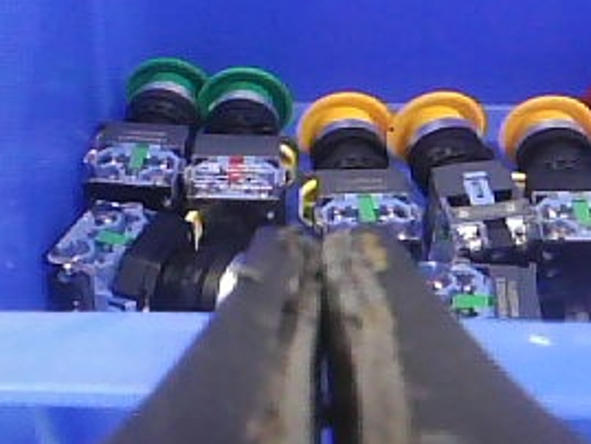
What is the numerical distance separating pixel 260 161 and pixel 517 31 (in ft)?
0.417

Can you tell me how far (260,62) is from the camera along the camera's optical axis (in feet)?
1.475

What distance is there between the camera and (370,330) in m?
0.091

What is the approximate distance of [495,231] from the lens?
0.355m

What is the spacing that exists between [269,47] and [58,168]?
11.7 cm

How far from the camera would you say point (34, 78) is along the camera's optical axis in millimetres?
345

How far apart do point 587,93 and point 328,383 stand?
0.344 metres

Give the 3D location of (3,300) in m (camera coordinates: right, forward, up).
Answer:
(-0.085, 0.325, -0.022)

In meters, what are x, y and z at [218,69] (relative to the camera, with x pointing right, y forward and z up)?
(-0.032, 0.451, 0.064)

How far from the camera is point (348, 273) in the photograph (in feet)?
0.334

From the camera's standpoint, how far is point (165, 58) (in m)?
0.428

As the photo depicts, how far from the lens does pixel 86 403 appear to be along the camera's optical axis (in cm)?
14.1

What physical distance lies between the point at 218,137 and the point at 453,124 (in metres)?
0.086

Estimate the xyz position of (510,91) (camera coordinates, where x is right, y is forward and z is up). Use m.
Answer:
(0.091, 0.452, 0.055)

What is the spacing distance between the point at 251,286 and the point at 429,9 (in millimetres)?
348

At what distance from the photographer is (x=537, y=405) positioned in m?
0.079

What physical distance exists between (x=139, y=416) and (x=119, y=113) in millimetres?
352

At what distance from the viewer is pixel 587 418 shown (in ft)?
0.467
